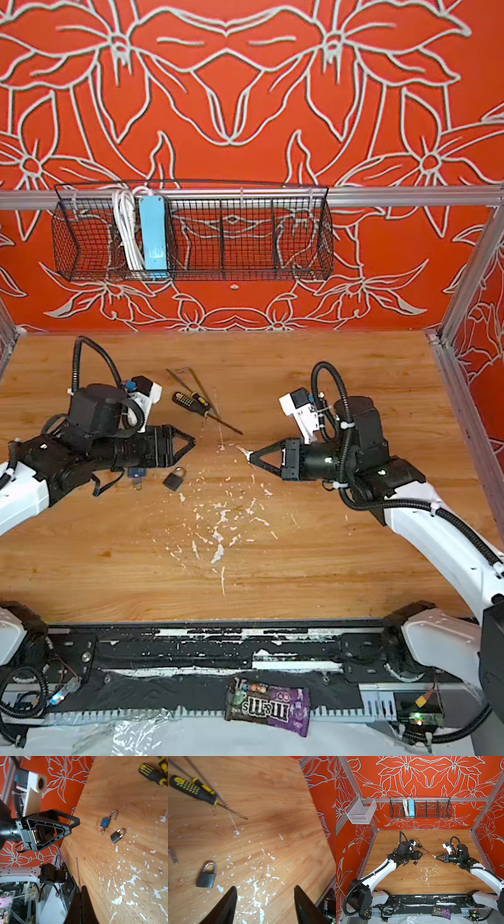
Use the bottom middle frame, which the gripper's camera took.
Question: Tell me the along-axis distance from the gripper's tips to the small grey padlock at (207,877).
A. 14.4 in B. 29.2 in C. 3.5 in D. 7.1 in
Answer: C

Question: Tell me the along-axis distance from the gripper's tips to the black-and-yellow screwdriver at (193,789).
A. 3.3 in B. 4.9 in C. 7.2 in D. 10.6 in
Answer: C

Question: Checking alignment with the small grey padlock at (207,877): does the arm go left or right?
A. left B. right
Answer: A

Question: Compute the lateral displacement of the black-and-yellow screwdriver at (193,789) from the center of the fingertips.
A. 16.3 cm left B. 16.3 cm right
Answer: A

